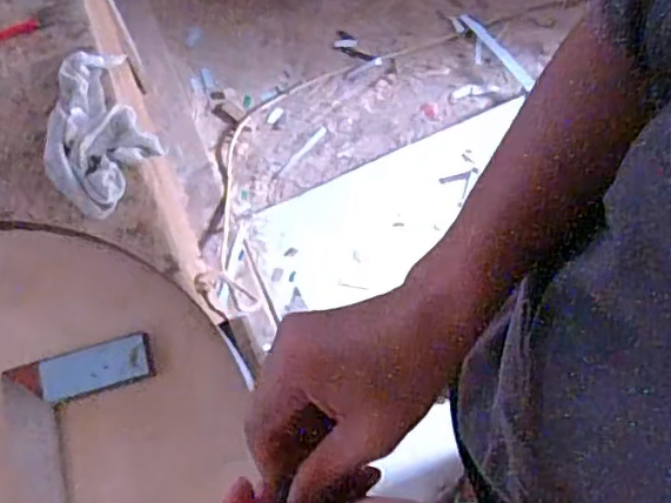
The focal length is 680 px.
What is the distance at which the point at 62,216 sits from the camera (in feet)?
2.162

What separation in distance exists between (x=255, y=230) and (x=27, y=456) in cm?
95.8

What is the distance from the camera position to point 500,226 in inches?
15.76

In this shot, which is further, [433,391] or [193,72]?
[193,72]

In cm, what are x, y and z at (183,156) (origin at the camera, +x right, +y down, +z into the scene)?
(-33.6, -21.2, 151.4)

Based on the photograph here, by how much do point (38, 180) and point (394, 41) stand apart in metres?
1.126

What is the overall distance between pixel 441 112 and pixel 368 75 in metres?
0.206

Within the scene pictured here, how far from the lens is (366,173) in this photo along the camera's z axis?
1.525m

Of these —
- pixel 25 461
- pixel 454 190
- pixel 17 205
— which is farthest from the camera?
pixel 454 190

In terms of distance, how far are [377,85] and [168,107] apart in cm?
49.3

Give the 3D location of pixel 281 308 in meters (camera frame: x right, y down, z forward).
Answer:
(-0.111, 0.118, 1.430)

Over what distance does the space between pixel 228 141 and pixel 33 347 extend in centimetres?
103.7

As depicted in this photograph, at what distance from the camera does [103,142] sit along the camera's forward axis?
686 millimetres

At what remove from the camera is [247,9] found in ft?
5.111

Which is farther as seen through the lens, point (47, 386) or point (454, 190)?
point (454, 190)

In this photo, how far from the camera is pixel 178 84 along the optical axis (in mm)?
1561

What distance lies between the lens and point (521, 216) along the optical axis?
39.7 centimetres

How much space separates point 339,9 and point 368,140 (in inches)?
12.49

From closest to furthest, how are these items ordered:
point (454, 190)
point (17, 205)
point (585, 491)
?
point (585, 491) < point (17, 205) < point (454, 190)

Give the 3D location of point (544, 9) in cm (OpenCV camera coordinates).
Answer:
(48.6, -56.1, 154.7)

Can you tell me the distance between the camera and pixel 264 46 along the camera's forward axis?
160.1 cm

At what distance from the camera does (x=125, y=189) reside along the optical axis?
69.9cm

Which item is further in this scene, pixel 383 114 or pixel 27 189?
pixel 383 114
